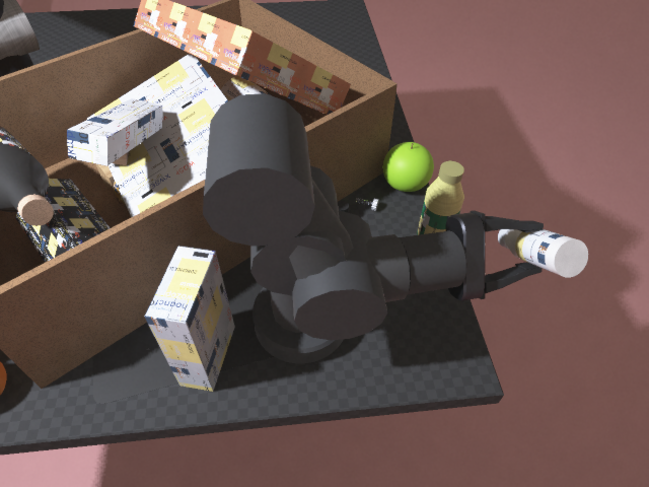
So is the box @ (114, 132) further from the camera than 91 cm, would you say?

no

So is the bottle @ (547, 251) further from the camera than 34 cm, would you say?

yes

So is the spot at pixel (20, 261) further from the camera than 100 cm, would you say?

no

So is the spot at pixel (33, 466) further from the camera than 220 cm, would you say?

no

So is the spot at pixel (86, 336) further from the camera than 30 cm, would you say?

yes

